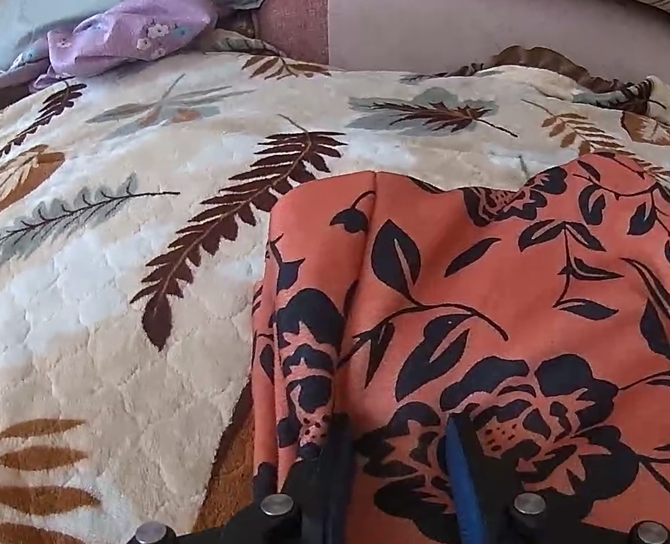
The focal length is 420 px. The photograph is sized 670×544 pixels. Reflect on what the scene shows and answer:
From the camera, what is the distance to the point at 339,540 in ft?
0.23

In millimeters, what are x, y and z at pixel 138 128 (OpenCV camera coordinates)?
(-194, -143, 357)

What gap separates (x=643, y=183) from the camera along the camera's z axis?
16.6cm

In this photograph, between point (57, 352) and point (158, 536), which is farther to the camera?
point (57, 352)

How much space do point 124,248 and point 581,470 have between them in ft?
0.80

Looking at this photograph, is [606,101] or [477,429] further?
[606,101]

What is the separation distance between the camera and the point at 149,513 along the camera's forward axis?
11.6cm

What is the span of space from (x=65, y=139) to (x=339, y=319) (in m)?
0.40

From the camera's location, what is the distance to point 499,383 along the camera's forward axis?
0.365ft

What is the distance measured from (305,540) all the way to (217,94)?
0.44 meters

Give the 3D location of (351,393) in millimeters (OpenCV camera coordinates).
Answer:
(4, 34, 113)

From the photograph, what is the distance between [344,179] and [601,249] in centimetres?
10.8

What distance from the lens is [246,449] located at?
139mm

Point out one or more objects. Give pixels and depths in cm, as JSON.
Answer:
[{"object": "crumpled purple flowered cloth", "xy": [125, 37], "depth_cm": 39.5}]

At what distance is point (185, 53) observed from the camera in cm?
46.6

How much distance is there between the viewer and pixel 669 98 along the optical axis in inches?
17.02

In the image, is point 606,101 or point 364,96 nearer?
point 364,96

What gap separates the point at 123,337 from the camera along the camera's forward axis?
0.18 meters
